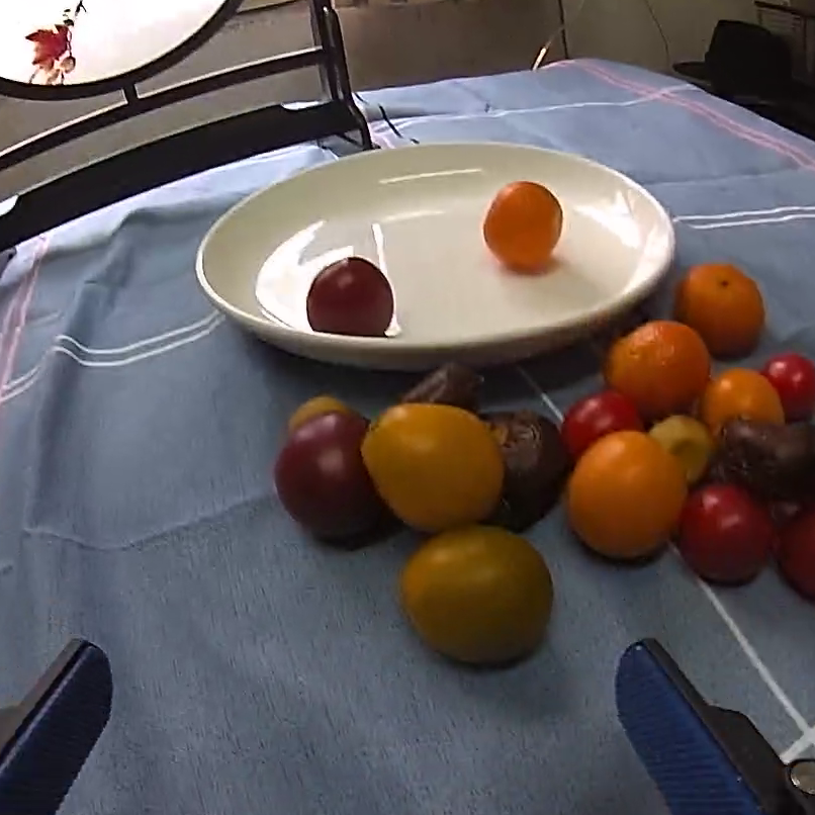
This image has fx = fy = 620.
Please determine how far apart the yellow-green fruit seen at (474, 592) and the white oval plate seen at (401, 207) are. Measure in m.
0.306 m

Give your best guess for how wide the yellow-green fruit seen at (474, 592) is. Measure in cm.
4.1 cm

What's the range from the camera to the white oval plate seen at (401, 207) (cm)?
38.1 cm

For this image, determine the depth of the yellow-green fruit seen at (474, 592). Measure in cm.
15.3 cm

